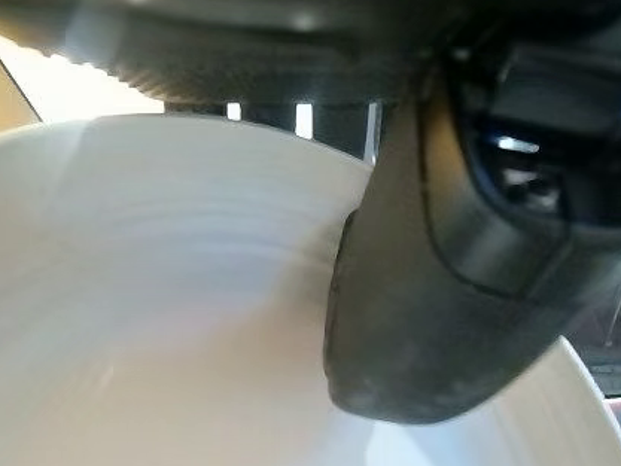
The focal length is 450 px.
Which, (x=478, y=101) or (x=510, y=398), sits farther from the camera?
(x=510, y=398)

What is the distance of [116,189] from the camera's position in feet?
0.275

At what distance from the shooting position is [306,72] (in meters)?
0.063

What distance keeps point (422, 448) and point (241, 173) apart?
7.0cm

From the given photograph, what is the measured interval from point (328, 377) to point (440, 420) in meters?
0.021

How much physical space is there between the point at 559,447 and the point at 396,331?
6.7cm

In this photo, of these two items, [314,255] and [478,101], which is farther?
[314,255]

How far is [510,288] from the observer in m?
0.052

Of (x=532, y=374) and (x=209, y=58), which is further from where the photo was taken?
(x=532, y=374)

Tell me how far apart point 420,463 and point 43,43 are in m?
0.102

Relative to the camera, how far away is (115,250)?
91 millimetres

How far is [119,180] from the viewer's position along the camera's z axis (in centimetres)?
8.3

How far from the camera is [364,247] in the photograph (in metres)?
0.065

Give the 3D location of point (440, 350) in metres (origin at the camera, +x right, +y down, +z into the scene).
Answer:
(0.018, 0.016, 0.062)

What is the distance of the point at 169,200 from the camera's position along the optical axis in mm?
86

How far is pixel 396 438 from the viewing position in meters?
0.097

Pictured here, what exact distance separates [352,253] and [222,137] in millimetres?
33

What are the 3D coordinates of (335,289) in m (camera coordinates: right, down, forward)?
(0.004, 0.010, 0.076)

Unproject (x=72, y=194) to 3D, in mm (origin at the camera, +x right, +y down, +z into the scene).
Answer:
(-42, -7, 83)

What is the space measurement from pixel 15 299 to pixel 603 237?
0.323 ft

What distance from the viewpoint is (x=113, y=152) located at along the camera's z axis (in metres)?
0.081
